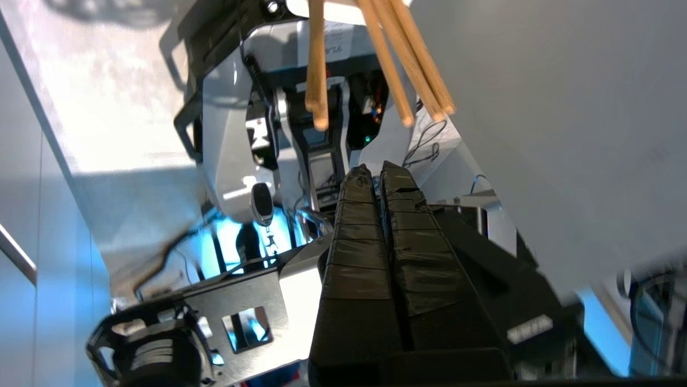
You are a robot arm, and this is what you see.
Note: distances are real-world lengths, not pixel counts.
Question: need distance point x=109, y=271 to point x=212, y=70
A rough figure will do.
Answer: It's about 117 centimetres.

Question: What's the depth of point x=212, y=70 in this frame? A rough figure will do.
Answer: About 63 centimetres.

Question: Is point x=54, y=311 set back farther from the camera than point x=109, y=271?
Answer: Nope

Question: Point x=132, y=369 and point x=267, y=134: which is further from the camera?
Answer: Point x=267, y=134 is more distant.

Question: What's the distance from my viewpoint to point x=41, y=42? A rough figure will do.
Answer: Looks like 72 centimetres.

Question: distance point x=41, y=42 and point x=267, y=134
A rough figure will do.
Answer: 46 centimetres or so.

